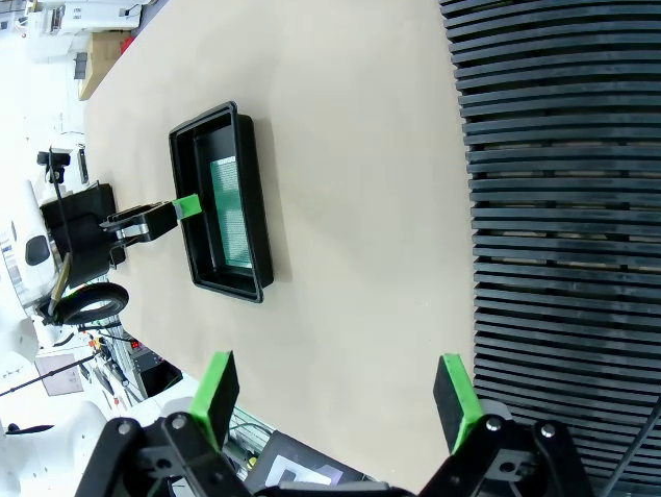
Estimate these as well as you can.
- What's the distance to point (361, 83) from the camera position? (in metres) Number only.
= 0.252
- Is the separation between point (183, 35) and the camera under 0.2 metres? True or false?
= False
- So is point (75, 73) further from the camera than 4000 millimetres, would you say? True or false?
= False
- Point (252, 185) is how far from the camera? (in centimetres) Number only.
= 33.3
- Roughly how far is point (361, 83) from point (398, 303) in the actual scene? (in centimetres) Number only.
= 16.6
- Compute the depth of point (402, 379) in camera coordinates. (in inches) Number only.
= 11.5
